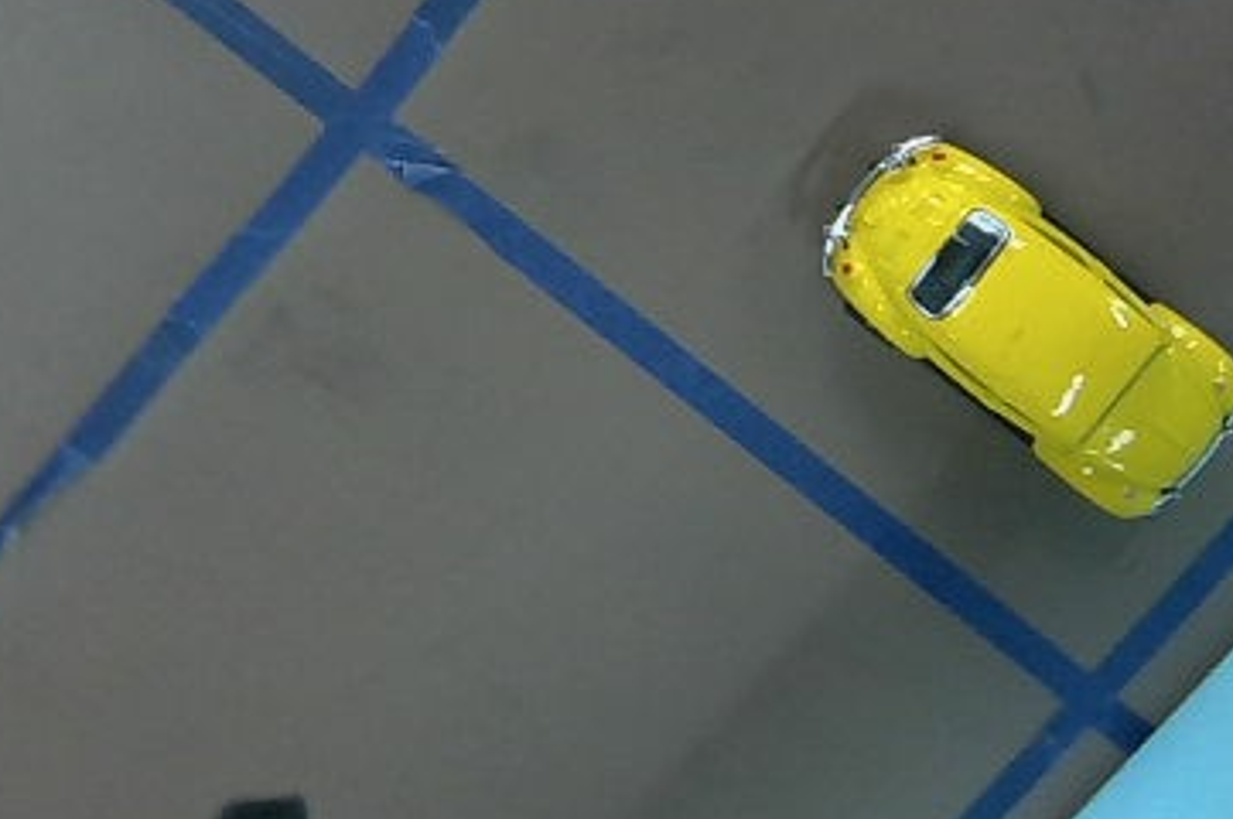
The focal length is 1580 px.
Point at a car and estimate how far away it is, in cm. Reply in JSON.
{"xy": [951, 261], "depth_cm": 35.2}
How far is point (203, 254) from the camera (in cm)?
36.4
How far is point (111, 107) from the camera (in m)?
0.355
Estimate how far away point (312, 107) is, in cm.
36.0
